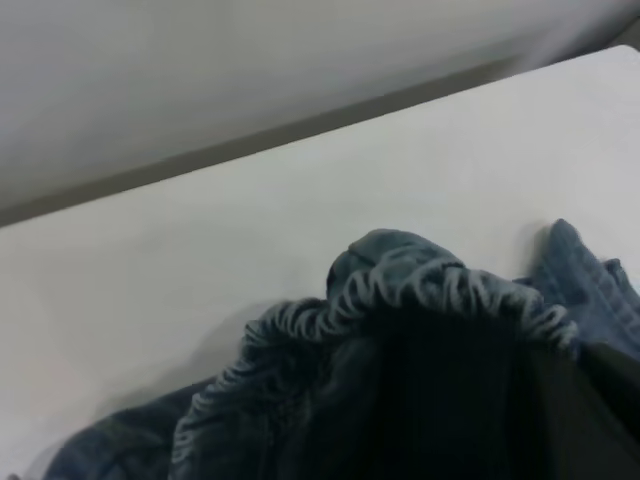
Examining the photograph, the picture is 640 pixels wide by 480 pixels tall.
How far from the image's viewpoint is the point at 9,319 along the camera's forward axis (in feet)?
0.94

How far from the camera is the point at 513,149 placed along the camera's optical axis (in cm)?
48.2

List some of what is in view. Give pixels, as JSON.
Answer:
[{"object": "ruched waistband", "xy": [420, 289]}]

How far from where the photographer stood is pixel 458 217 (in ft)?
1.39

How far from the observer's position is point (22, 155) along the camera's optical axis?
0.40 m

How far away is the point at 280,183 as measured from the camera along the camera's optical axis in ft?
1.26

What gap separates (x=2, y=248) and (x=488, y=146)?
13.36 inches

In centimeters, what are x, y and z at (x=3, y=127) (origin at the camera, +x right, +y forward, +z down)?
(-19.4, 37.0, -7.2)

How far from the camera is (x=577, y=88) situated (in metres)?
0.56

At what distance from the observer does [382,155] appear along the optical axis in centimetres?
42.8

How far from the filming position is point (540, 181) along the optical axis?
1.557ft

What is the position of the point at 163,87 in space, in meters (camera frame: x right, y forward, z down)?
(-0.109, 0.411, -0.107)
